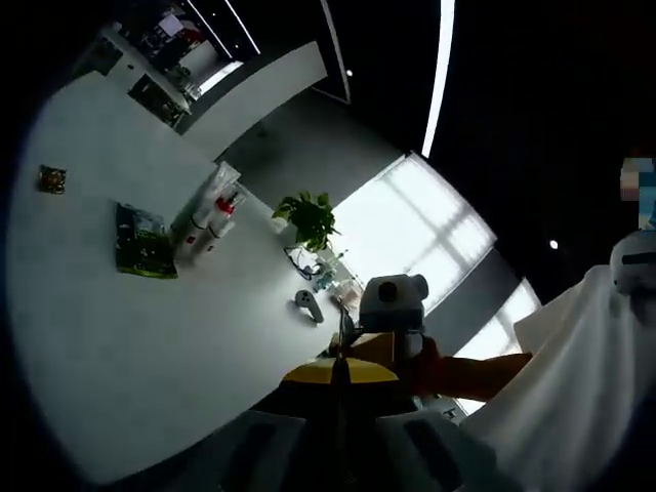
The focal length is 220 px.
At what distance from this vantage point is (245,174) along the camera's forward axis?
2888 millimetres

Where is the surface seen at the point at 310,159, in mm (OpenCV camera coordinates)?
(-393, -1397, 2815)

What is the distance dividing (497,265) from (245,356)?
9.960ft

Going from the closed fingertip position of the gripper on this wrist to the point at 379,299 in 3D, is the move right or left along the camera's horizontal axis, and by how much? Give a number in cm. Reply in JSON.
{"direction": "right", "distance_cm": 5.1}

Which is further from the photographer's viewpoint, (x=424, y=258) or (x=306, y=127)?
(x=306, y=127)

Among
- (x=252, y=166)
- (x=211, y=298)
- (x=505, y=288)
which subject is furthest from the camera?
(x=252, y=166)

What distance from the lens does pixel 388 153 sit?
2.726 meters

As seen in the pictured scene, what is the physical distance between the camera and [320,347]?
1.935ft

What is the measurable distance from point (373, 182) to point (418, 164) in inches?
28.55

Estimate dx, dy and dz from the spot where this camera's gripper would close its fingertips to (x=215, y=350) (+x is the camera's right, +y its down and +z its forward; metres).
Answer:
(-0.176, 0.083, 0.136)

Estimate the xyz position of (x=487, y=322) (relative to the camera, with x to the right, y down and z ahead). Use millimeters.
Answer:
(1939, 828, 2239)

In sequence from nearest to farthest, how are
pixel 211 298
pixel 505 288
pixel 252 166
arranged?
pixel 211 298 → pixel 505 288 → pixel 252 166

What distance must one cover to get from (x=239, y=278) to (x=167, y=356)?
318 mm

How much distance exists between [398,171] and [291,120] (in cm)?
190.8

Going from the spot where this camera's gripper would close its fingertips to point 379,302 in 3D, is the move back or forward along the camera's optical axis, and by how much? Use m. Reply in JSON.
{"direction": "forward", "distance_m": 0.121}

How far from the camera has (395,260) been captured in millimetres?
2518

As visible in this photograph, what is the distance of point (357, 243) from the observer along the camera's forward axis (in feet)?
8.558

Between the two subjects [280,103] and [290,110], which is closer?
[280,103]

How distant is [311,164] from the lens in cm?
280.4

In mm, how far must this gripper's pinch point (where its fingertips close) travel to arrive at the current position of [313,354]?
454

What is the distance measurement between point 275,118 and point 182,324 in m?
3.765

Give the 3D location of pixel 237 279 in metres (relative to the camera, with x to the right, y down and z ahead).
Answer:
(-0.237, 0.049, 0.471)

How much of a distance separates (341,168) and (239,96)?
66.84 inches

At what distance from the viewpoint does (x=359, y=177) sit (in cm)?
271.9

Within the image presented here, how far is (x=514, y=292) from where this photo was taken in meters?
2.223

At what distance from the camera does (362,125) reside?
2.821 meters
